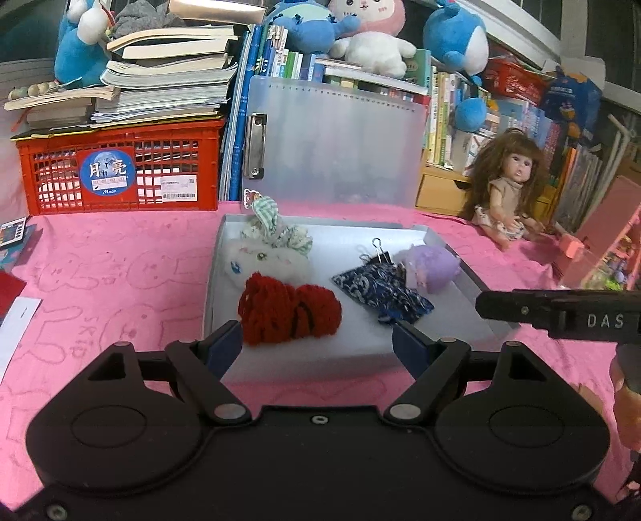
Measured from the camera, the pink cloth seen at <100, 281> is 26.7 centimetres away.
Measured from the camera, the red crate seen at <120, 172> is 38.7 centimetres away.
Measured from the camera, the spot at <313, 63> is 42.3 centimetres away.
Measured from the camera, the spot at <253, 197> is 45.1 centimetres away.
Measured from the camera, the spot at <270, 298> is 23.1 centimetres away.
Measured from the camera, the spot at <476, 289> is 33.1 centimetres away.
